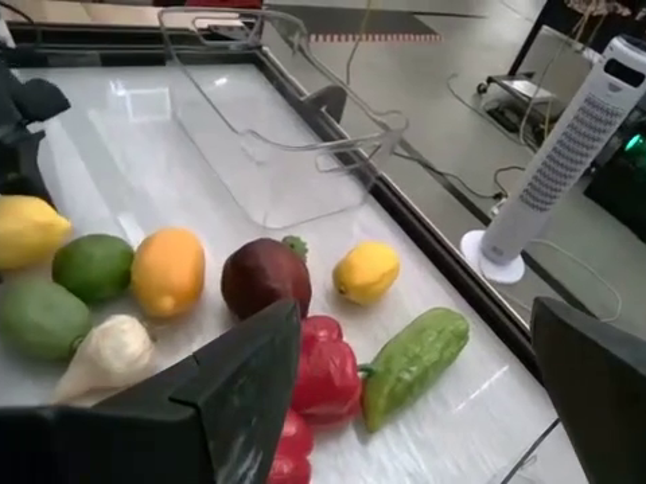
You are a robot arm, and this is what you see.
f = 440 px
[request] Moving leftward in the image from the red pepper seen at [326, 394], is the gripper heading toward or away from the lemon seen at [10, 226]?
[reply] Toward.
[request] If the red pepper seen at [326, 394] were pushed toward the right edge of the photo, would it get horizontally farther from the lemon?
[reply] Yes.
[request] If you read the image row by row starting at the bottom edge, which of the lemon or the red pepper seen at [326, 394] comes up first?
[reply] The red pepper.
